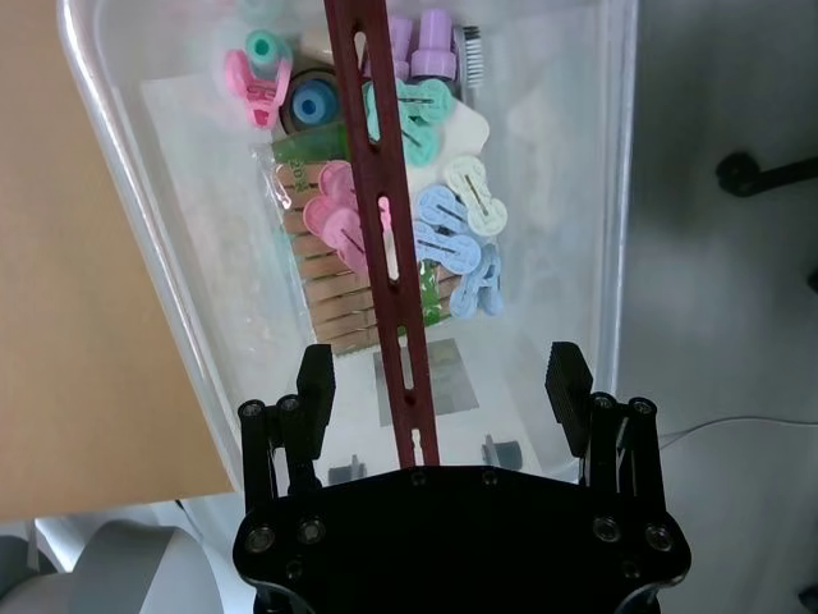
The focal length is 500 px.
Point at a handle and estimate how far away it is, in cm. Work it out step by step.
Location: (380, 192)
Edge pixels: (364, 235), (412, 227)
Apparent size = sqrt((412 - 364)^2 + (235 - 227)^2) = 49 px
True size ≈ 1.7 cm
Distance from the camera = focal length * true size / apparent size = 500 * 1.7 / 49 = 17.3 cm
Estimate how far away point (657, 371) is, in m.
1.083
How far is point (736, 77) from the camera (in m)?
0.821
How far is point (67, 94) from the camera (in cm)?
34.1
